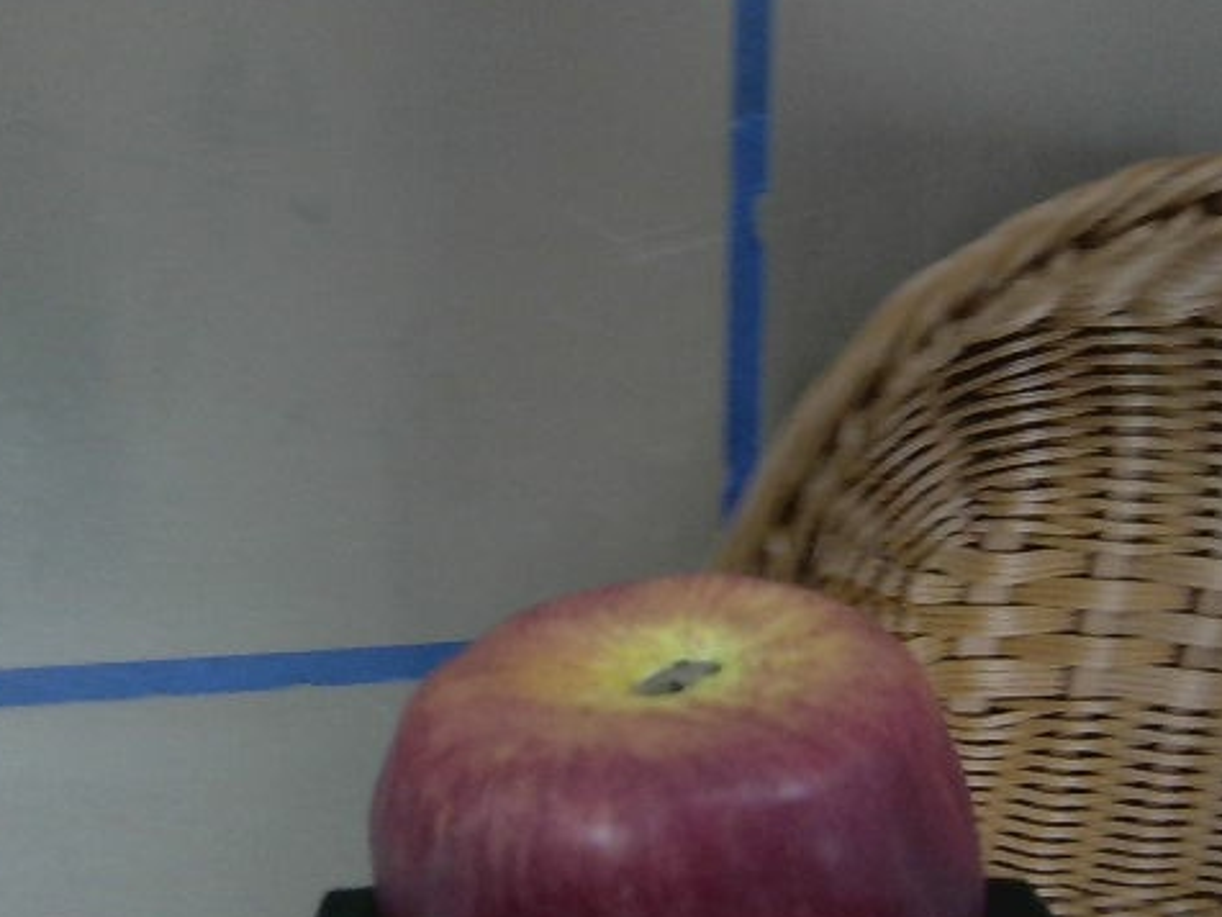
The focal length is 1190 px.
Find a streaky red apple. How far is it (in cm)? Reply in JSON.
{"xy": [676, 866], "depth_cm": 12.9}
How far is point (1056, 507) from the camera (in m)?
0.313
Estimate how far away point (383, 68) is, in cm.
27.4
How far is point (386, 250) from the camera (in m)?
0.283
